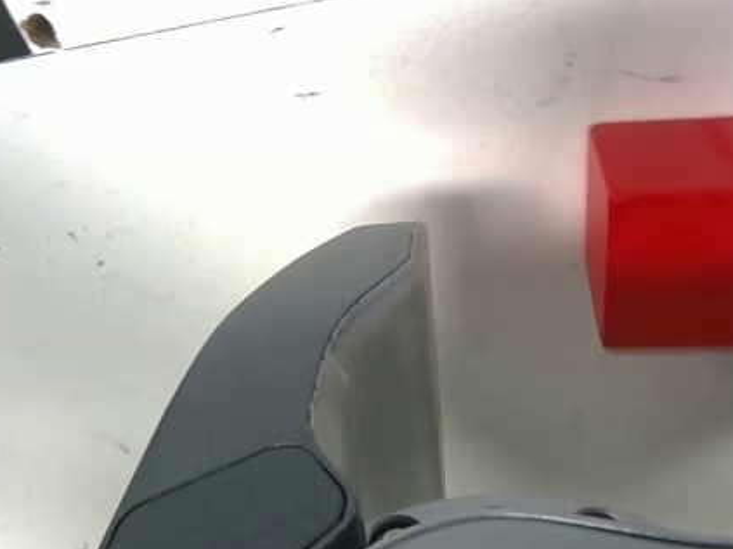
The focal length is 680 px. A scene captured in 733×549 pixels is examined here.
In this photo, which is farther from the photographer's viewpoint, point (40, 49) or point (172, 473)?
point (40, 49)

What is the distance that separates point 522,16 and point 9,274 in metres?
0.172

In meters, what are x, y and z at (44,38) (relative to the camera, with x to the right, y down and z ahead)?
(-0.080, -0.059, 0.176)

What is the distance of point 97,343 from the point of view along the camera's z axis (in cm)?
23.0

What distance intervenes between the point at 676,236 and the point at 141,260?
0.151 metres

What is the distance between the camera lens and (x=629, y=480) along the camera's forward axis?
22.4 cm

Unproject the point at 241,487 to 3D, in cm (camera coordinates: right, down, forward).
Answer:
(-1.3, 2.2, 7.2)

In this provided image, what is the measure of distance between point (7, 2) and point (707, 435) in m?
0.233

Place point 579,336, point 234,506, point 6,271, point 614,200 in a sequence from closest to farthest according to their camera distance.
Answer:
point 234,506 < point 614,200 < point 579,336 < point 6,271

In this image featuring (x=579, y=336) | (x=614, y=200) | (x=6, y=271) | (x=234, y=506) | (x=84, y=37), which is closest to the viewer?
(x=234, y=506)

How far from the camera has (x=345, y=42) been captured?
0.535 feet

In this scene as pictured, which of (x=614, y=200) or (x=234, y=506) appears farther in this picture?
(x=614, y=200)

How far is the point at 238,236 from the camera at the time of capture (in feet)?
0.650

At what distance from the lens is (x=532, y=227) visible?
0.593 ft

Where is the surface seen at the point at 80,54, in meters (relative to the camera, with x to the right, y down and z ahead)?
(-0.072, -0.055, 0.177)

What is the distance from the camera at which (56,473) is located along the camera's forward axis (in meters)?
0.272

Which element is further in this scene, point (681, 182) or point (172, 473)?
point (681, 182)

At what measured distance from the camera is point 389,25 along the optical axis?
0.159 metres

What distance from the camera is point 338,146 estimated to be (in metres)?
0.178

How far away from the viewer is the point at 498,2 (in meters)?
0.152

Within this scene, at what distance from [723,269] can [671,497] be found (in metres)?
0.130

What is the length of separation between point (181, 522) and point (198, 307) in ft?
0.491

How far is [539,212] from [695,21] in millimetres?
58
